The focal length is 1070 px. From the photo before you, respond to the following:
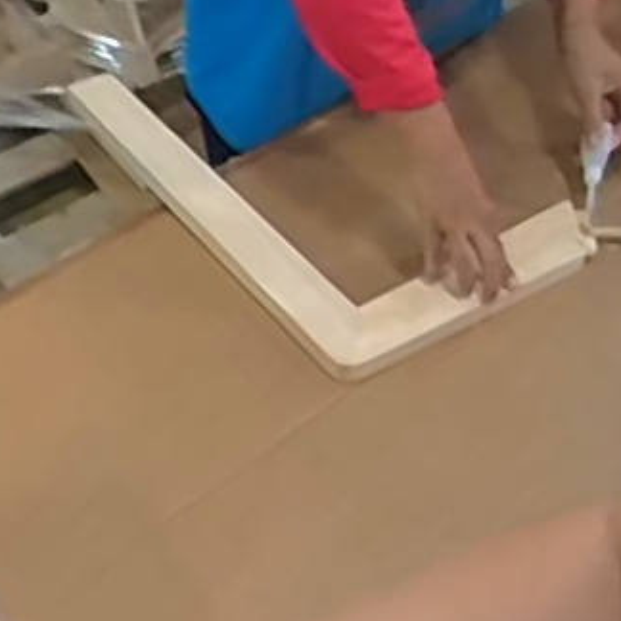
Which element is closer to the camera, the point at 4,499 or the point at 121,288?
the point at 4,499

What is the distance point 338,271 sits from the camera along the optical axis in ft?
3.363

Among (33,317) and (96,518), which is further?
(33,317)

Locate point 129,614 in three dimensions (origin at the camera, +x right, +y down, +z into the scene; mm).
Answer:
(-140, 234, 813)

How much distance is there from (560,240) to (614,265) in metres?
0.062

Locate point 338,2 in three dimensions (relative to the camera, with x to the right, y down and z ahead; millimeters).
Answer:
(23, -243, 879)

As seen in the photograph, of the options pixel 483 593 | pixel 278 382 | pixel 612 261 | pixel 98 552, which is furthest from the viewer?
pixel 612 261

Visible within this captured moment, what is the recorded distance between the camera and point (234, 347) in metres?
0.951

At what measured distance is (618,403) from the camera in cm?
96.4

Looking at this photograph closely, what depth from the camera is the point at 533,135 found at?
3.720ft

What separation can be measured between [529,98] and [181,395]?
516 millimetres

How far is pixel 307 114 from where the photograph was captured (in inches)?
44.86

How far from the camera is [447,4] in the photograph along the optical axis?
3.475ft

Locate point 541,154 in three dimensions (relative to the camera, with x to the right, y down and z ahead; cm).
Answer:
(24.1, -16.2, 112.3)

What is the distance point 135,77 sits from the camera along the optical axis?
1.723 metres

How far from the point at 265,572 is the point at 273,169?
0.439 meters

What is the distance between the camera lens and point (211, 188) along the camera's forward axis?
3.446 ft

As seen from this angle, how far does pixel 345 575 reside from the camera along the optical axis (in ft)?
2.720

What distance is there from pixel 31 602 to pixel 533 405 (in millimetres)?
446

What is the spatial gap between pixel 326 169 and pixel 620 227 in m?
0.298

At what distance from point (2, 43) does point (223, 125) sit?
92.1 cm

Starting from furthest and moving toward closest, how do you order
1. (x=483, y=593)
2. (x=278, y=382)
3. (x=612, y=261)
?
(x=612, y=261) > (x=278, y=382) > (x=483, y=593)

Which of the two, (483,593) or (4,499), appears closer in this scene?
(483,593)
